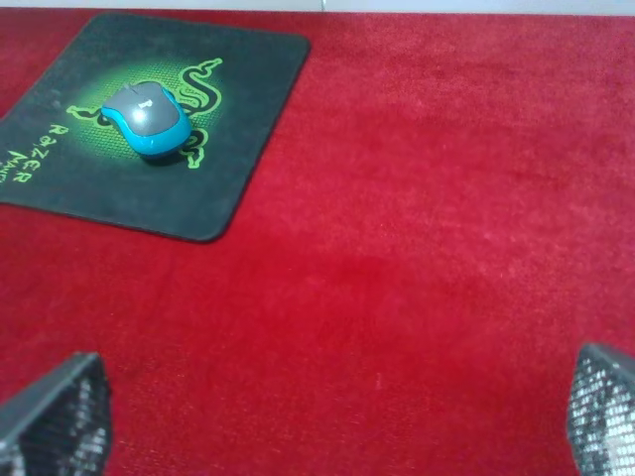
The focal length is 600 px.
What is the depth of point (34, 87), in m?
0.596
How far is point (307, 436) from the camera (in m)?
0.364
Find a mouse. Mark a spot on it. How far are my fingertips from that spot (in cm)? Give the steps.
Where the fingertips would meet: pixel (338, 394), depth ≈ 12.0 cm
Mouse: pixel (144, 111), depth ≈ 50.2 cm
Forward = object depth − fingertip depth = 50.2 − 12.0 = 38.2 cm
Right of the fingertips ≈ -14.8 cm
Down from the fingertips ≈ -13.9 cm
Total distance = √(forward² + right² + down²) = √(38.2² + (-14.8)² + (-13.9)²) = 43.3 cm
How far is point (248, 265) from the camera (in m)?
0.448
